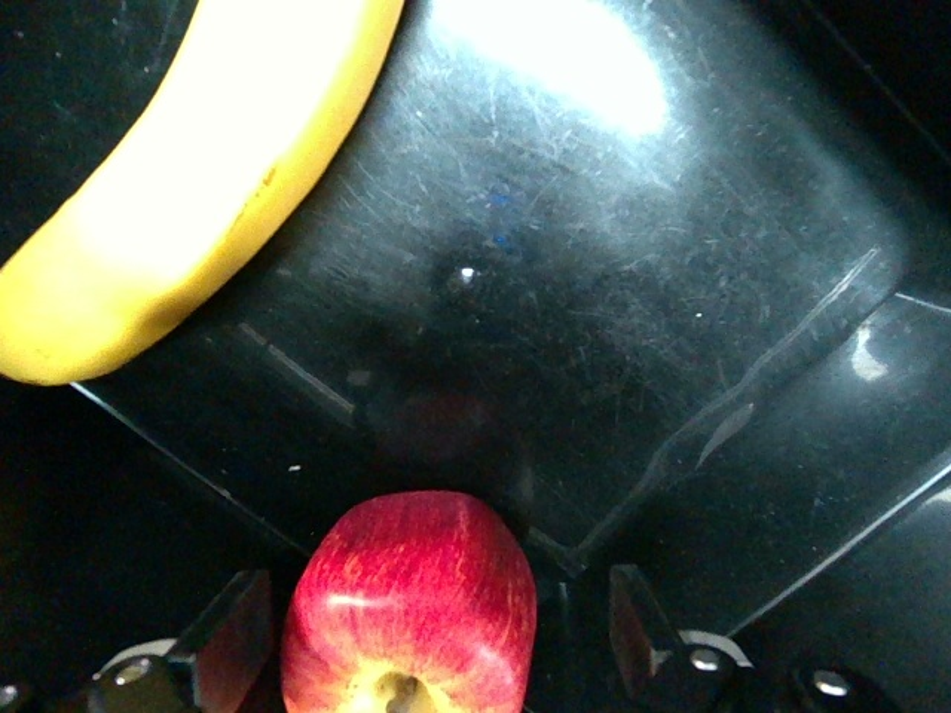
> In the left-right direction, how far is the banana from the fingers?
54 millimeters left
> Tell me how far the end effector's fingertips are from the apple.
about 27 millimeters
